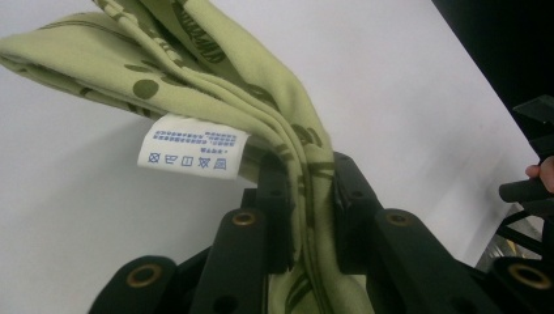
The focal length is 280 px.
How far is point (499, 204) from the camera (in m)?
0.392
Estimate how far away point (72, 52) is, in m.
0.088
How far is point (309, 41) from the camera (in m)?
0.315
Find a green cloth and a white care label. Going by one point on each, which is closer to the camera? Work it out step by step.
Green cloth: pixel (196, 59), depth: about 11.5 cm
White care label: pixel (192, 144), depth: about 8.4 cm
Depths: 8.4 < 11.5
Answer: white care label
